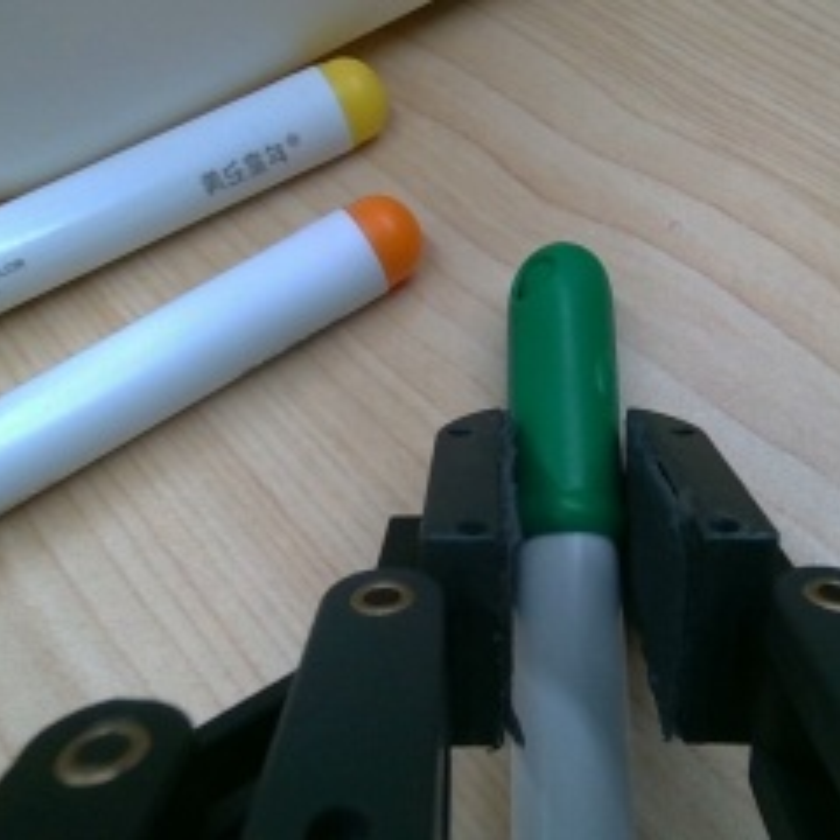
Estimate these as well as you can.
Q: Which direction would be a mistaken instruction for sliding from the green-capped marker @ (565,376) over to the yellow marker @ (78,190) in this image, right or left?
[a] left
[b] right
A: [b] right
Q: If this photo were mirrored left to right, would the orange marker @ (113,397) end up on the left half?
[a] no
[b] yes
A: [a] no
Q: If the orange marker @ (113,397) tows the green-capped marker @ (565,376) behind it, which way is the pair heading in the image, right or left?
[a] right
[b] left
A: [b] left
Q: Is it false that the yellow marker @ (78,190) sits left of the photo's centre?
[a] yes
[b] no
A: [b] no
